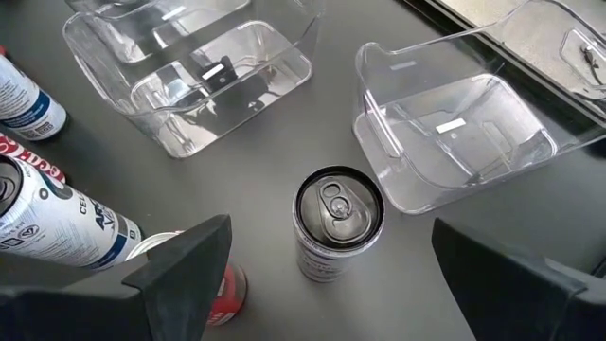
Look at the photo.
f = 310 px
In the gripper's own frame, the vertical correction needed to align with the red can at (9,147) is 2.3cm down.
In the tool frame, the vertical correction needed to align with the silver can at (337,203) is 2.7cm down.
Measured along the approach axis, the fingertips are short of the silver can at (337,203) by 7.0cm.
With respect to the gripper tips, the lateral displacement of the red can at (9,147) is 28.7cm to the left.
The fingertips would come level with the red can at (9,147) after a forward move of 17.8cm.
